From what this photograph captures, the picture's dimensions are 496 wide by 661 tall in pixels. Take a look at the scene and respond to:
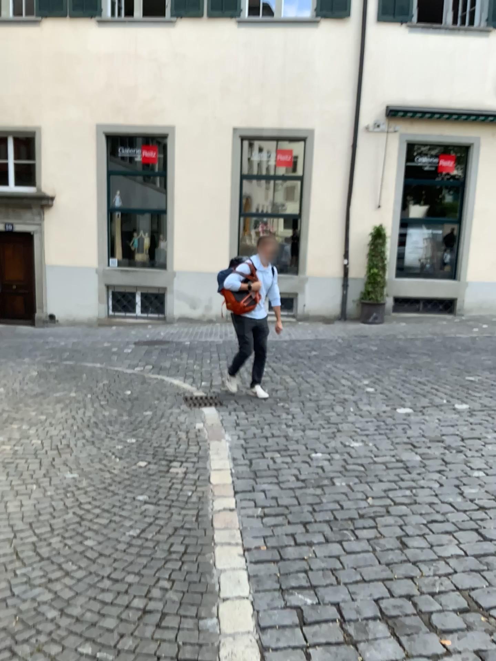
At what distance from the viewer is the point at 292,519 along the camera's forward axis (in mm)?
3080

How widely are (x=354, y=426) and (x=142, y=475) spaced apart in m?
1.94

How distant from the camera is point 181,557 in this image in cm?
268

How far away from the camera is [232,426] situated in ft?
15.9

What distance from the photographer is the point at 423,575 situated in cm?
249

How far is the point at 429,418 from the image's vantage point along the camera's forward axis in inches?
193

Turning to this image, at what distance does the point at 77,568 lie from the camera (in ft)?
8.40

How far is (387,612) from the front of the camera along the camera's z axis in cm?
223

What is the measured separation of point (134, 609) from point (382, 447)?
2.48 m

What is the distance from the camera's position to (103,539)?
284cm

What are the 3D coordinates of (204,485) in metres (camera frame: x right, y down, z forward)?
(-0.29, 1.01, 3.58)

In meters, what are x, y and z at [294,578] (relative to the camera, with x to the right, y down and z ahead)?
(0.20, 1.12, 2.48)

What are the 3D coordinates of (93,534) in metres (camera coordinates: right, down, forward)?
(-0.81, 1.08, 2.89)

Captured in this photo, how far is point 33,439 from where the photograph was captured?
4340 mm

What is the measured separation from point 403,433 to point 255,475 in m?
1.44

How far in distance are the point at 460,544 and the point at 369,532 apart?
1.45 ft
